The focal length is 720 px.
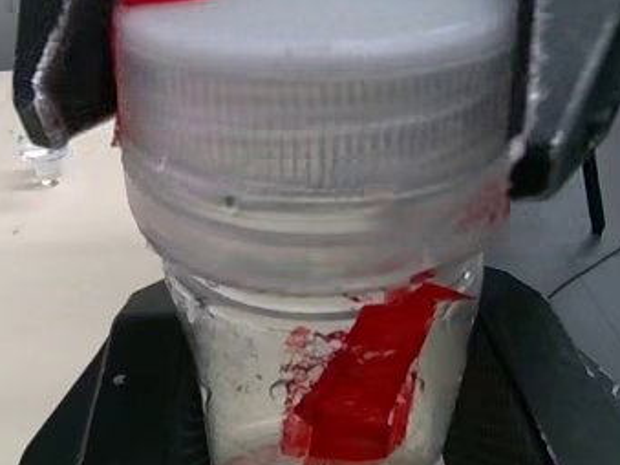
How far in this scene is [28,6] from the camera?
0.062m

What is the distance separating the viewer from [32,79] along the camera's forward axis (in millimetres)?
61

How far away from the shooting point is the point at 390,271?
0.193 ft

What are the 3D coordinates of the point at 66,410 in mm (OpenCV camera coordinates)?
(-22, 16, 64)

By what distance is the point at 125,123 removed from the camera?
0.201 ft

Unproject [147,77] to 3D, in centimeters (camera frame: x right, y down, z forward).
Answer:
(-1.3, -1.2, 5.6)

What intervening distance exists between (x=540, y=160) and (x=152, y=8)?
33 mm

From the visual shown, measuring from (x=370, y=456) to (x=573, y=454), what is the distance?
0.019 metres

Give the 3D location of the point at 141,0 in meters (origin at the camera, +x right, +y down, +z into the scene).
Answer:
(-0.014, -0.020, 0.060)

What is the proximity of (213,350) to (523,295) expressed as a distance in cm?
3.1

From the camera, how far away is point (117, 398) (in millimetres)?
64

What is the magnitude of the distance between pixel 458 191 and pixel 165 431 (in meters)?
0.031

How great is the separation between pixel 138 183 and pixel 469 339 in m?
0.035

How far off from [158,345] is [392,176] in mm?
29

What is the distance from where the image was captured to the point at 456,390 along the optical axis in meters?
0.074

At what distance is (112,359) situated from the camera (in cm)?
6.8

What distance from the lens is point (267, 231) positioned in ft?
0.186

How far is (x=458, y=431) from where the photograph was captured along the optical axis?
7.7 cm
